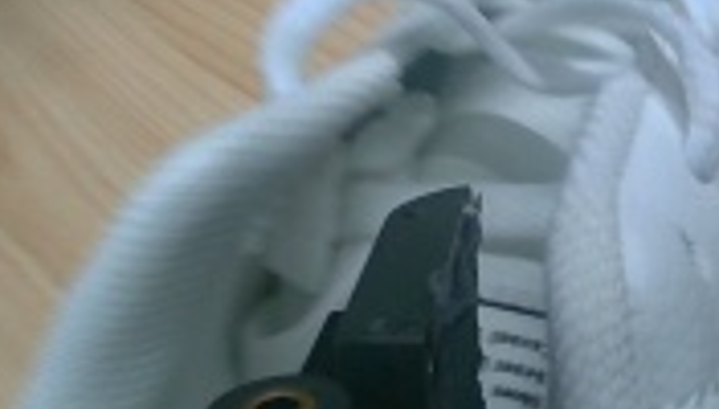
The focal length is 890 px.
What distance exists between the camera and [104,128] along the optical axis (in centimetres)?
25.6

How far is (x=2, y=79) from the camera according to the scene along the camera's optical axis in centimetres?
27.8

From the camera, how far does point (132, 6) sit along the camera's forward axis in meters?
0.28

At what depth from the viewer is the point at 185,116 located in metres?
0.25

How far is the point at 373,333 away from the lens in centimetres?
7.3

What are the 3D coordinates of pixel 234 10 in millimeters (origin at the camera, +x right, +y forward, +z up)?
(-35, 273, 57)

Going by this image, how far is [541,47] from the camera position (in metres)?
0.12

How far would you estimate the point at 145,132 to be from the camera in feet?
0.82

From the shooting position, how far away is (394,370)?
0.235 ft

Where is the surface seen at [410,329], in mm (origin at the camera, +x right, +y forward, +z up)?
(4, 73, -10)

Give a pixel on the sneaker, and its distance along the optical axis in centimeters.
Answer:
(655, 26), 12.4 centimeters
